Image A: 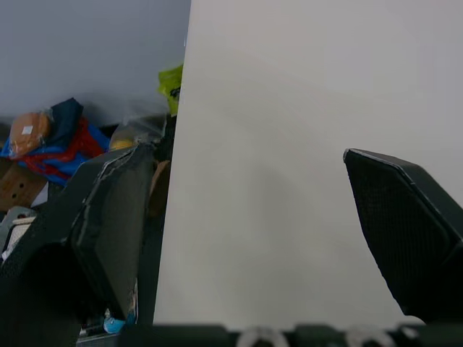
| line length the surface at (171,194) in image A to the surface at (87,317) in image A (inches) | 6.2 |
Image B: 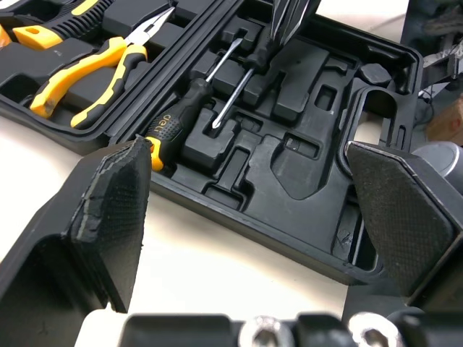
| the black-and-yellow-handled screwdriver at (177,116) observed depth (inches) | 7.8 |
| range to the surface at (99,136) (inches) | 7.3 |
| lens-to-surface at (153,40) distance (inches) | 9.2 |
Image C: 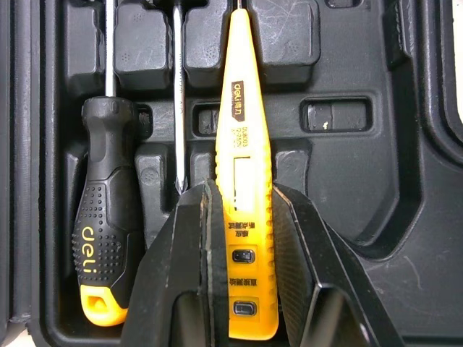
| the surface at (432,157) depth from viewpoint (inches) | 3.8 |
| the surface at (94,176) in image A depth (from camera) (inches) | 2.6 |
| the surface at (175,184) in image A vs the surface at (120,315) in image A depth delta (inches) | 6.2 |
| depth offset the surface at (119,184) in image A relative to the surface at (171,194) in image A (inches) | -6.1 |
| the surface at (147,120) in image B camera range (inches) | 7.8 |
